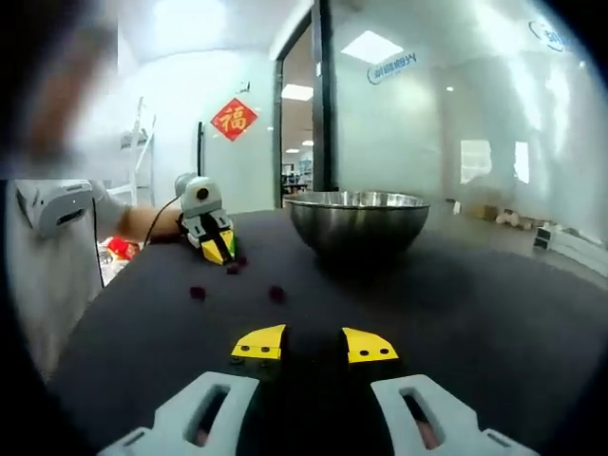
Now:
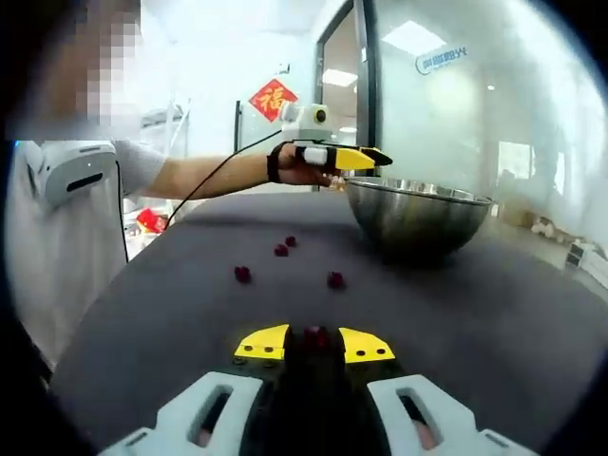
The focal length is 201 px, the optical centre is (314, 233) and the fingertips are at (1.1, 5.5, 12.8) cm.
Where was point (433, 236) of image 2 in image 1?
[376, 242]
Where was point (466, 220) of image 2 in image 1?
[406, 224]
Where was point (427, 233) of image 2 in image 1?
[369, 240]
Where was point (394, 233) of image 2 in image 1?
[335, 244]
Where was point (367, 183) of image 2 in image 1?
[303, 202]
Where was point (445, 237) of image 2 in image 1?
[388, 242]
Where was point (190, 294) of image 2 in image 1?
[155, 314]
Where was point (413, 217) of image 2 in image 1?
[351, 227]
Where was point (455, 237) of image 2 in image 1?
[399, 240]
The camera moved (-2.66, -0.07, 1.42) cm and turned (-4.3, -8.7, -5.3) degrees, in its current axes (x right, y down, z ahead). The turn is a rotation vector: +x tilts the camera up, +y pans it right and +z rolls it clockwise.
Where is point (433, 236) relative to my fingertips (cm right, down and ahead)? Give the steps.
Match in image 1: (376, 242)
Lens distortion: too large to triangulate
Depth by eye ≈ 16.9 cm
Right of the camera ≈ 11.5 cm
Down from the camera ≈ 0.3 cm
From the fingertips = (right, down, depth) - fingertips = (11.5, 0.3, 16.9) - (1.1, 5.5, 12.8) = (10.4, -5.2, 4.1) cm
If I closed now, would that point be between the fingertips? no
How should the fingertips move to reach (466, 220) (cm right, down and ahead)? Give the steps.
Match in image 1: (406, 224)
Lens distortion: too large to triangulate
Depth by eye ≈ 15.4 cm
Right of the camera ≈ 14.9 cm
Down from the camera ≈ -1.2 cm
From the fingertips = (right, down, depth) - fingertips = (14.9, -1.2, 15.4) - (1.1, 5.5, 12.8) = (13.8, -6.7, 2.6) cm
If I closed now, would that point be between the fingertips? no
